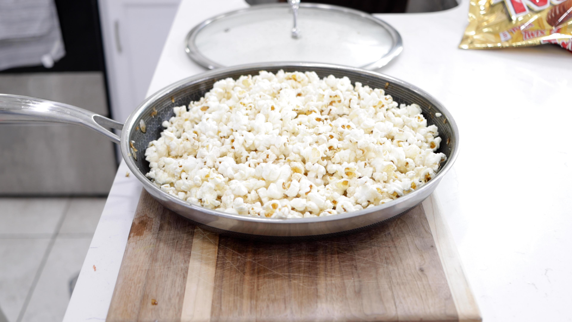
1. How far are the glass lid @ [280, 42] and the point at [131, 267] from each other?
0.420 metres
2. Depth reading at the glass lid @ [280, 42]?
0.841 metres
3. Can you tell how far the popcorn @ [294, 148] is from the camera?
0.580 metres
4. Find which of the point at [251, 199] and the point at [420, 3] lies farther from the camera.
the point at [420, 3]
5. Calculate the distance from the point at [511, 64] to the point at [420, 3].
0.336 metres
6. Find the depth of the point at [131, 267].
0.531 metres
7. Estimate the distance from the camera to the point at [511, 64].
0.839 metres
